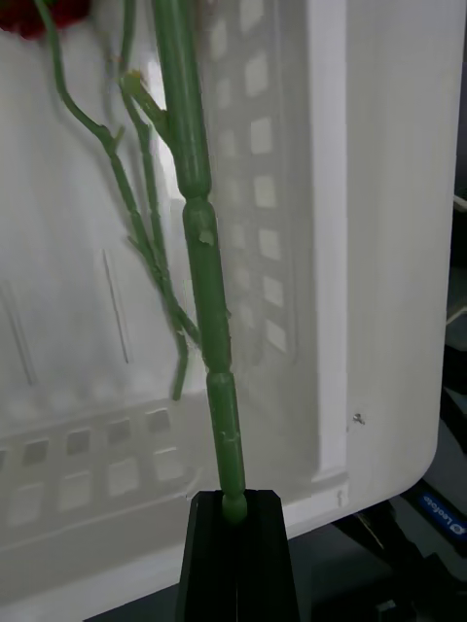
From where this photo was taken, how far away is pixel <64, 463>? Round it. 9 inches
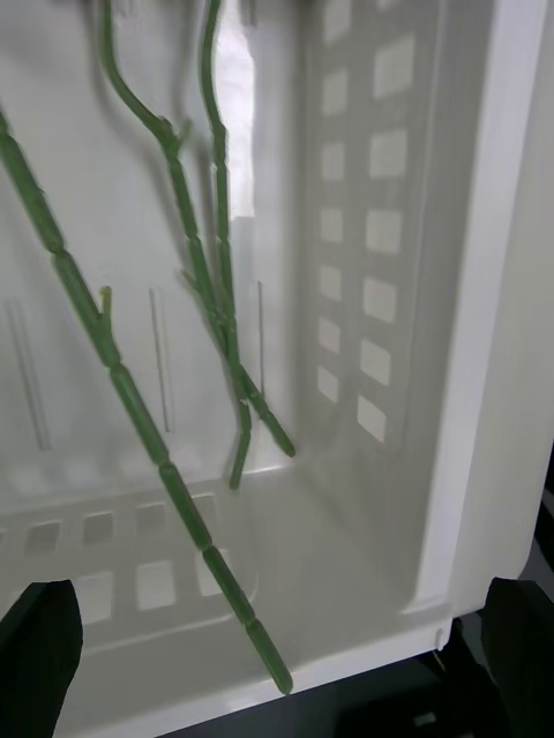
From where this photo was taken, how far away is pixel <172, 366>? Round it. 9 inches
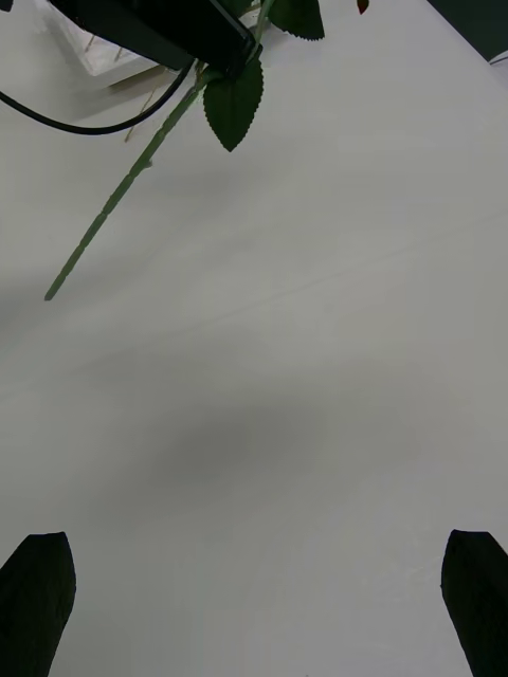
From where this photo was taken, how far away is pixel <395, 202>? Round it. 18 inches
